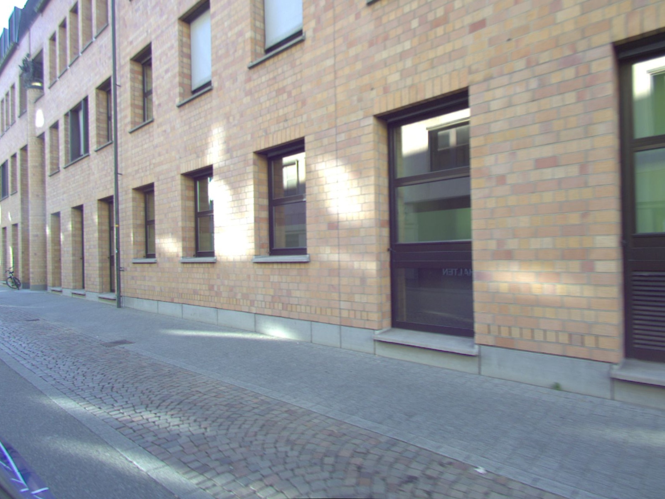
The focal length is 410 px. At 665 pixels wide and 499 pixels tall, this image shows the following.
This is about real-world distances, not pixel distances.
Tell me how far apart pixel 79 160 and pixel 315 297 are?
1292 cm

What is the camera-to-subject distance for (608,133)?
4.11 m

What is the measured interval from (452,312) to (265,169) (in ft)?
15.2

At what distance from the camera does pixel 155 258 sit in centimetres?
1105

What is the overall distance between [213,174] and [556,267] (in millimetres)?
7092

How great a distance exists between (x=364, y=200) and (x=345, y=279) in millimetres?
1241

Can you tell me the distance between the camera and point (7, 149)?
953 inches

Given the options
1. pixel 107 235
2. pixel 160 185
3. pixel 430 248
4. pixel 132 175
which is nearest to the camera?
pixel 430 248

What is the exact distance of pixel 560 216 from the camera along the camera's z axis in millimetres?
4406

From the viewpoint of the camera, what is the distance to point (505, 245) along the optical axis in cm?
481

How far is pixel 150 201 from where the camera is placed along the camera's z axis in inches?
500

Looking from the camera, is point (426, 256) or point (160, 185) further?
point (160, 185)

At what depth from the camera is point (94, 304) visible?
47.2ft

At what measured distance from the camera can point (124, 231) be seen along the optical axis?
12.6 meters

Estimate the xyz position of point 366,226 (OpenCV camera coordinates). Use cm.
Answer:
(51, -33, 624)

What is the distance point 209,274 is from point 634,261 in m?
7.74

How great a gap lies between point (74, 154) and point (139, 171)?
6946 millimetres

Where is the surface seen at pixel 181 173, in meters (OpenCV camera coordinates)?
(-3.69, -1.81, 10.18)

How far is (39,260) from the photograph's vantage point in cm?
2022

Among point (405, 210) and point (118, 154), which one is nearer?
point (405, 210)

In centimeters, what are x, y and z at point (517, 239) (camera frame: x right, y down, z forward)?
(211, -11, 473)

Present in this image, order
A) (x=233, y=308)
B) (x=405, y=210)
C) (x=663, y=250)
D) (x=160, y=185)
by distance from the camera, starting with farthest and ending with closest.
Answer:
(x=160, y=185) > (x=233, y=308) > (x=405, y=210) > (x=663, y=250)

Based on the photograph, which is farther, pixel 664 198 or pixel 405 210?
pixel 405 210
